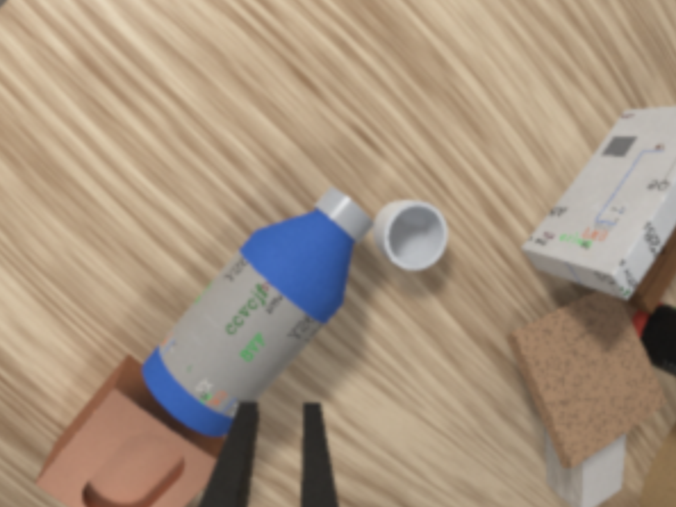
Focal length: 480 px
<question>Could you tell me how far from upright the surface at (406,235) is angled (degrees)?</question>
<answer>~90°</answer>
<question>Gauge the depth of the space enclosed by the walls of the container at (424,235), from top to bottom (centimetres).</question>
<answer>~2 cm</answer>
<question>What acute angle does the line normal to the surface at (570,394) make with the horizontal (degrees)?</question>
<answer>~54°</answer>
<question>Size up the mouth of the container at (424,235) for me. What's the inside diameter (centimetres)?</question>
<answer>~3 cm</answer>
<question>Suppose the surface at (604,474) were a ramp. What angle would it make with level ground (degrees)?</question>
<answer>~0°</answer>
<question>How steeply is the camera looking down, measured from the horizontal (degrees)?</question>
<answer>~72°</answer>
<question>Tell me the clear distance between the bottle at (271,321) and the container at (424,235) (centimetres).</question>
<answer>~1 cm</answer>
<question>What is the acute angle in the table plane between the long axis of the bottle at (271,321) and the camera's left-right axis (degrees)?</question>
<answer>~48°</answer>
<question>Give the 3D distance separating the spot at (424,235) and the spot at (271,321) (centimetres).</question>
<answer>~12 cm</answer>
